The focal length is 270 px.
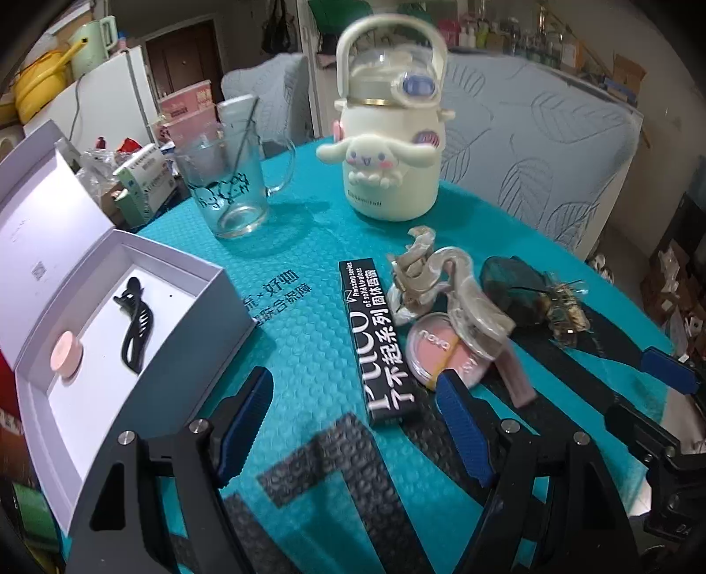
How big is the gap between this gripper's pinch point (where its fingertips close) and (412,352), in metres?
0.046

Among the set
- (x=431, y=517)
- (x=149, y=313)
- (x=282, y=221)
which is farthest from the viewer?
(x=282, y=221)

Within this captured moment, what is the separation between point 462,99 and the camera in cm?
32.3

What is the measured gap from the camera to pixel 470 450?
0.239ft

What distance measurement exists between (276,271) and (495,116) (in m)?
0.384

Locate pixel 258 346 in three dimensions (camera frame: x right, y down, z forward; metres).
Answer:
(-0.065, 0.034, 0.180)

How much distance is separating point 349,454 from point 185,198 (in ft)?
1.461

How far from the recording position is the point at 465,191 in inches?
11.32

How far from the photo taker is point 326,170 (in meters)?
0.344

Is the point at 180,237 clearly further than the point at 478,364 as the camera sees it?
Yes

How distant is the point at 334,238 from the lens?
0.812 feet

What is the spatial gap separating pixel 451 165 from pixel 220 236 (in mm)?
355

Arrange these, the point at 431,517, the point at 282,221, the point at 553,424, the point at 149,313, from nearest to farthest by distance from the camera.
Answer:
1. the point at 431,517
2. the point at 553,424
3. the point at 149,313
4. the point at 282,221

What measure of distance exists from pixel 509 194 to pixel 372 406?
35.2cm

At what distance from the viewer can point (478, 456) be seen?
66 mm

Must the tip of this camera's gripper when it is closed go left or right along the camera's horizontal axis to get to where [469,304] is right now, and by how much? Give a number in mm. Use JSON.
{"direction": "right", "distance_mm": 64}

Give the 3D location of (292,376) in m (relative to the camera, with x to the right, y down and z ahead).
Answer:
(-0.037, 0.050, 0.165)

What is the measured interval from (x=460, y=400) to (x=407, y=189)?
17.8 cm

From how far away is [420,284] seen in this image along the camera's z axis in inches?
6.09

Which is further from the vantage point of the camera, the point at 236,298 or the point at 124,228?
the point at 124,228

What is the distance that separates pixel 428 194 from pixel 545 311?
14.5 cm

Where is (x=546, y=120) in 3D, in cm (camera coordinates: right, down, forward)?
(27.1, -24.7, 23.8)

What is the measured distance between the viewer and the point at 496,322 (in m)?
0.127

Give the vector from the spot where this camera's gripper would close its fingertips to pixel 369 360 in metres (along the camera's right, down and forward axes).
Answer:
(0.010, 0.000, 0.017)

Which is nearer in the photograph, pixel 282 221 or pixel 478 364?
pixel 478 364

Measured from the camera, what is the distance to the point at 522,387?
13.6cm

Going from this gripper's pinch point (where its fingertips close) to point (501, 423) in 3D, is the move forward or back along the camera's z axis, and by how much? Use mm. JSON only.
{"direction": "back", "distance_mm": 59}
